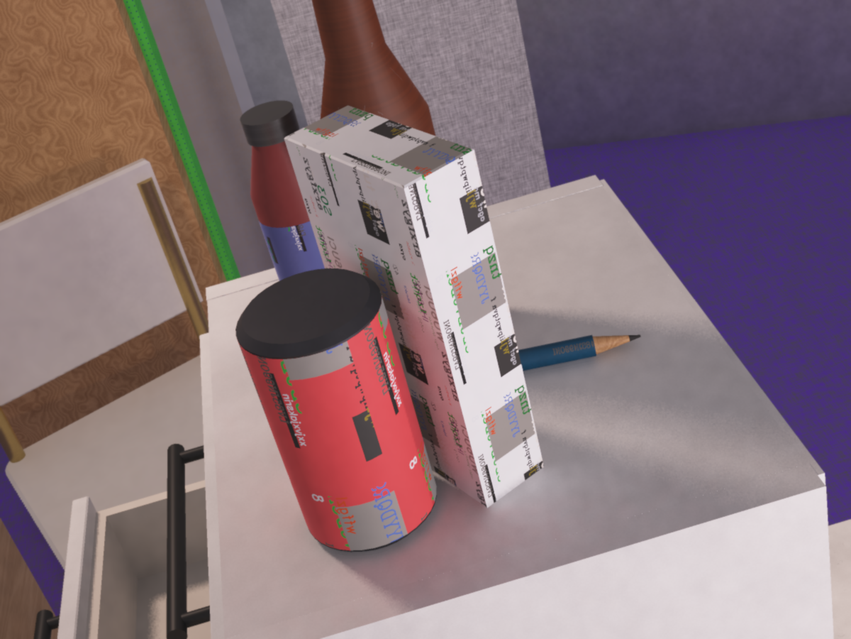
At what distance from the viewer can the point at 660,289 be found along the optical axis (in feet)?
2.254

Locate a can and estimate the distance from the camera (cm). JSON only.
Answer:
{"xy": [339, 407], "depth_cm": 51.0}

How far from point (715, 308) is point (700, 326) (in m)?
2.150

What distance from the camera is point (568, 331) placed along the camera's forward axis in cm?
67.2

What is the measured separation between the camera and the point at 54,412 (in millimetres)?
2356

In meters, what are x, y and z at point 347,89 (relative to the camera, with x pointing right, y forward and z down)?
(-0.039, 0.600, -0.116)

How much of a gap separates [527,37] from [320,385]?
3.038m

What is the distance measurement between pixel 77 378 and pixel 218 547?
1.803 metres

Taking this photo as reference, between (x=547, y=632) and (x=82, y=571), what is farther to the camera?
(x=82, y=571)

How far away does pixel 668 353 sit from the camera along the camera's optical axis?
2.086 ft

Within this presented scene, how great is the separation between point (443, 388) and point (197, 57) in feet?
7.875

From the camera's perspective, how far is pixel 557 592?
1.749 ft

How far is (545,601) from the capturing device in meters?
0.535

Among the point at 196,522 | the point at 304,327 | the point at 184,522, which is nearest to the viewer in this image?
the point at 304,327

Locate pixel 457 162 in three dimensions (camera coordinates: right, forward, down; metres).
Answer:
(0.013, 0.485, -0.064)

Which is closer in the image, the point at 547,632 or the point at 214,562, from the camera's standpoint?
the point at 547,632

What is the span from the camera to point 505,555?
53.8cm

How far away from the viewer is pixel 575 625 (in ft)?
1.791
